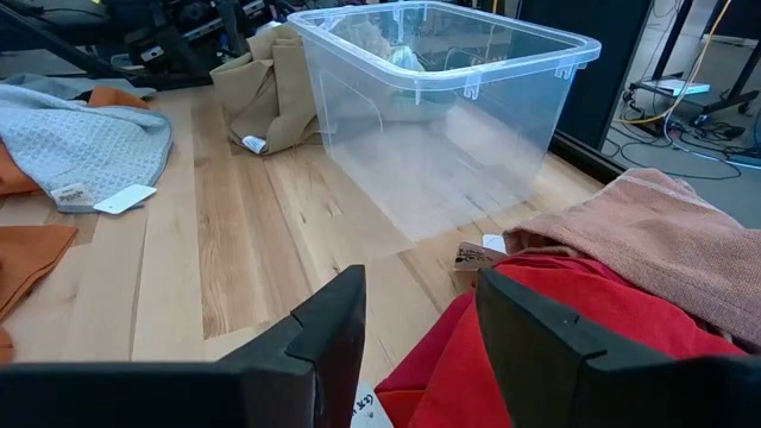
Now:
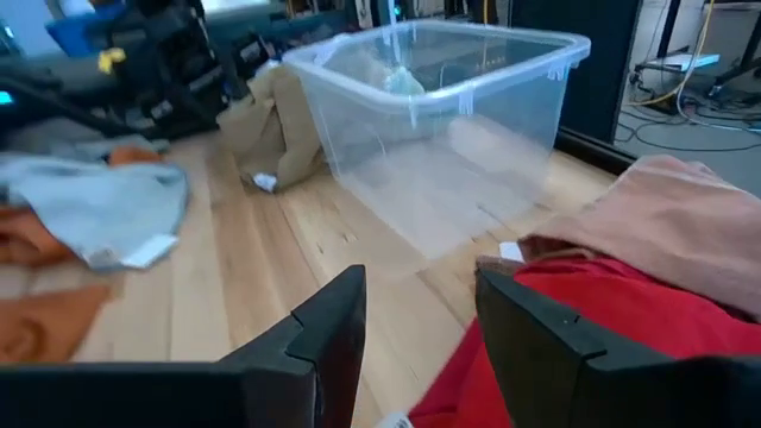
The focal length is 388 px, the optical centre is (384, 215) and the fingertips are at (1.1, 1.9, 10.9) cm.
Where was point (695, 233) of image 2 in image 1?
[675, 245]
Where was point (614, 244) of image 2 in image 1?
[597, 246]
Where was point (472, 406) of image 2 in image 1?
[443, 386]
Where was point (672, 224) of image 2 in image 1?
[654, 234]
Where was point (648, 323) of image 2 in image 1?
[621, 324]
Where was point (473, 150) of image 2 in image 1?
[468, 141]
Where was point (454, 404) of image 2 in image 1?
[424, 383]
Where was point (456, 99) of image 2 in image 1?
[463, 80]
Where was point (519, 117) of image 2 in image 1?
[518, 112]
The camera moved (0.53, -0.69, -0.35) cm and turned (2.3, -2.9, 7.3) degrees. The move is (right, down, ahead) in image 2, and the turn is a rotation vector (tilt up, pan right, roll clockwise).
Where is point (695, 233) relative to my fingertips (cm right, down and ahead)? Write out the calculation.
In image 1: (675, 245)
Lens distortion: small
Without the rotation = (675, 245) rotated by (-2.3, 2.9, -7.3) degrees = (710, 222)
Shift in x = 710 − 695 = 15 px
Pixels from centre = 710 − 384 = 326 px
Depth = (focal length × move right − pixels from centre × move ahead) ÷ shift = (388 × 0.53 − 326 × (-0.35)) ÷ 15 = (205.64 − (-114.1)) ÷ 15 = 319.74 ÷ 15 = 21.3 cm
Right of the camera ≈ 17.4 cm
Down from the camera ≈ 1.0 cm
Offset = (right, down, depth) − fingertips = (17.4, 1.0, 21.3) − (1.1, 1.9, 10.9) = (16.3, -0.9, 10.4) cm
Would the fingertips close on that exact spot? no
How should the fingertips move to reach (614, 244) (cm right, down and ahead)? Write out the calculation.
In image 1: (597, 246)
Lens distortion: small
Without the rotation = (597, 246) rotated by (-2.3, 2.9, -7.3) degrees = (627, 233)
Shift in x = 627 − 614 = 13 px
Pixels from centre = 627 − 384 = 243 px
Depth = (focal length × move right − pixels from centre × move ahead) ÷ shift = (388 × 0.53 − 243 × (-0.35)) ÷ 13 = (205.64 − (-85.05)) ÷ 13 = 290.69 ÷ 13 = 22.4 cm
Right of the camera = (x − centre x) × depth ÷ focal length = (614 − 384) × 22.4 ÷ 388 = 13.3 cm
Down from the camera = (y − centre y) × depth ÷ focal length = (244 − 215) × 22.4 ÷ 388 = 1.7 cm
Offset = (right, down, depth) − fingertips = (13.3, 1.7, 22.4) − (1.1, 1.9, 10.9) = (12.2, -0.2, 11.5) cm
Would the fingertips close on that exact spot? no
